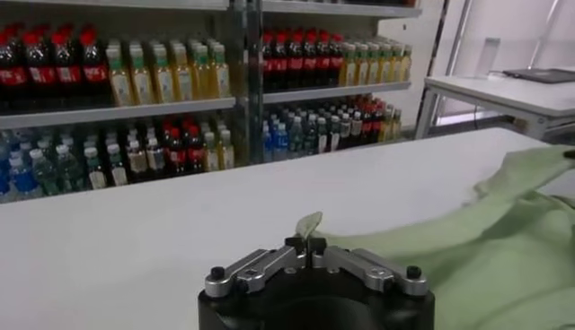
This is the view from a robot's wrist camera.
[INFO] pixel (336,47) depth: 1.34 meters.
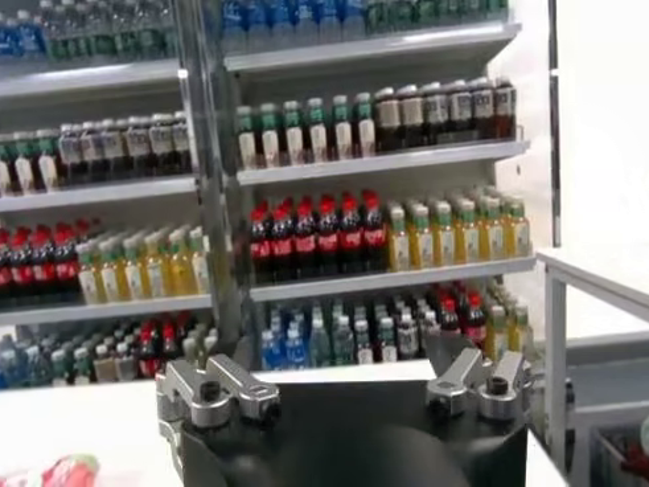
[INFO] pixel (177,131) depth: 1.33 meters.
